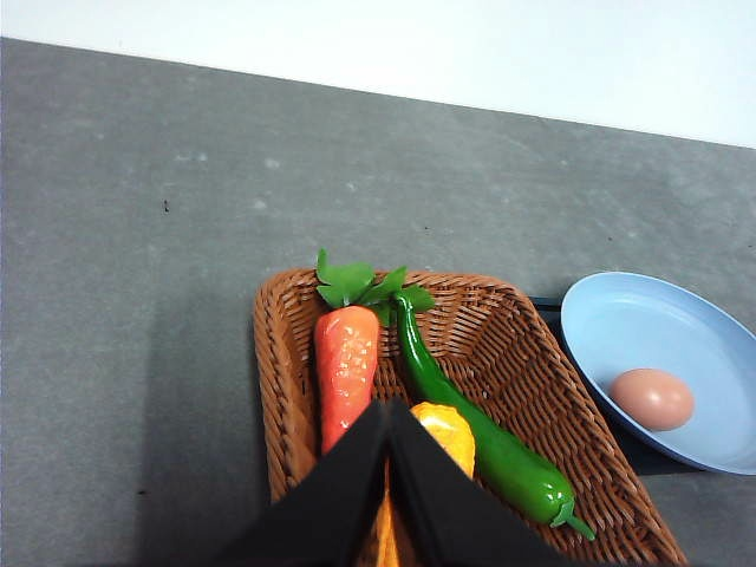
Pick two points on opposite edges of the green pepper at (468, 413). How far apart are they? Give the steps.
Real size ≈ 14.7 cm
Edges: (397, 331), (562, 522)
Size in the image = √((562 − 397)² + (522 − 331)²) = 252 px
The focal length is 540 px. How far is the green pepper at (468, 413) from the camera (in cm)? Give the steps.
Distance from the camera = focal length × real size ÷ size in the image = 540 × 14.7 ÷ 252 = 31.5 cm
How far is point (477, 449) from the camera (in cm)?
32.2
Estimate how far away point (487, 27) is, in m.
0.73
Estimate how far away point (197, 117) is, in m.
0.58
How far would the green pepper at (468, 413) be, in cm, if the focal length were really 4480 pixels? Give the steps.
Distance from the camera = focal length × real size ÷ size in the image = 4480 × 14.7 ÷ 252 = 261.3 cm
